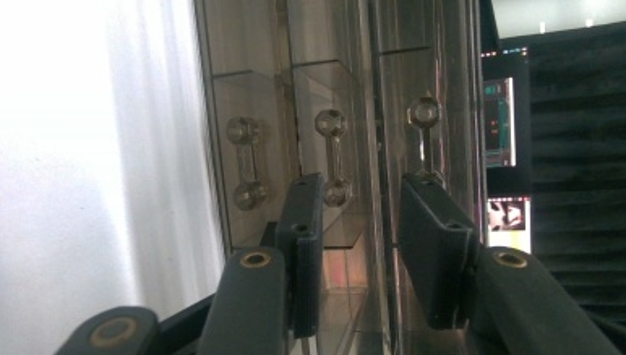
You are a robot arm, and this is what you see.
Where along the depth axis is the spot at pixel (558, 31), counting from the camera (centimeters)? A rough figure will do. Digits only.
162

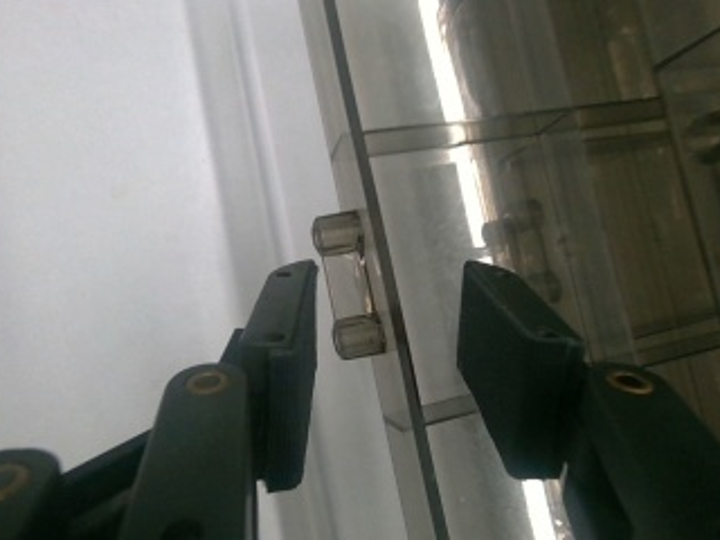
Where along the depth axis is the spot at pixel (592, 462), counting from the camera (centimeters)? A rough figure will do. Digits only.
7

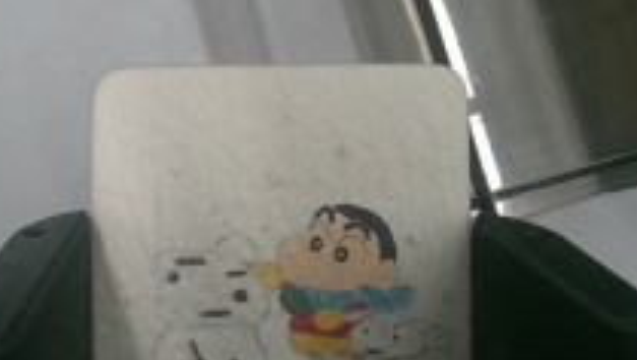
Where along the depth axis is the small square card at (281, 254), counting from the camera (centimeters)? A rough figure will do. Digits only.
8

